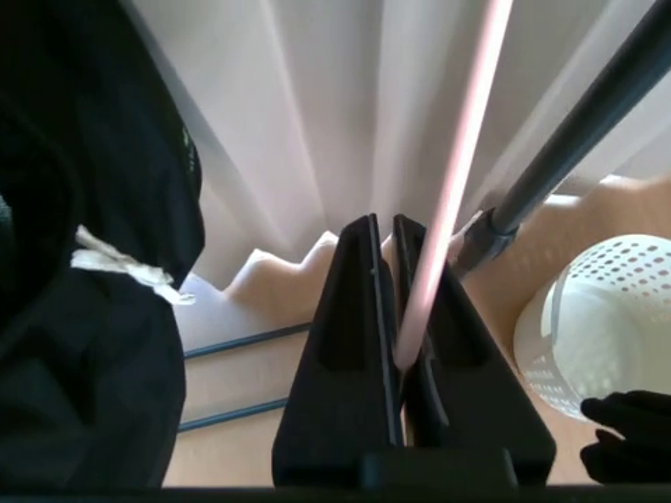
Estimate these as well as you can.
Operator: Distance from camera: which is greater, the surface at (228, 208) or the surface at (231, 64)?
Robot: surface at (228, 208)
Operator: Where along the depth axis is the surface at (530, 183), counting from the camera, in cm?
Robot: 23.0
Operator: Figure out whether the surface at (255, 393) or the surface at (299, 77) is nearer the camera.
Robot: surface at (299, 77)
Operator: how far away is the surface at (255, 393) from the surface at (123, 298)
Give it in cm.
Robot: 79.6
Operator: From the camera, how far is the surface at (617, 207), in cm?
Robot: 118.8
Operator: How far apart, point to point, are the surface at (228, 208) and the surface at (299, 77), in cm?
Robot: 29.7
